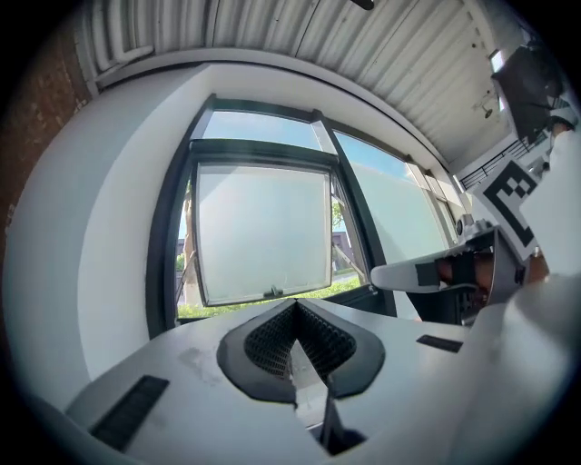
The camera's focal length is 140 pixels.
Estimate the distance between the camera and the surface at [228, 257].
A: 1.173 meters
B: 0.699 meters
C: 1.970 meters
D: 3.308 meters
B: 0.699 meters
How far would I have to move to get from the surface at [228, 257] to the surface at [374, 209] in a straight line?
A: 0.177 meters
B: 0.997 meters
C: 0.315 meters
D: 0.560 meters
B: 0.997 meters
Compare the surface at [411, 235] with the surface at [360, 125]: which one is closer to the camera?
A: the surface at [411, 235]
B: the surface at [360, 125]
A: the surface at [411, 235]
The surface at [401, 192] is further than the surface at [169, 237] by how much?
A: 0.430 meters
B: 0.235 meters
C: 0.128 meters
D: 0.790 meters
D: 0.790 meters
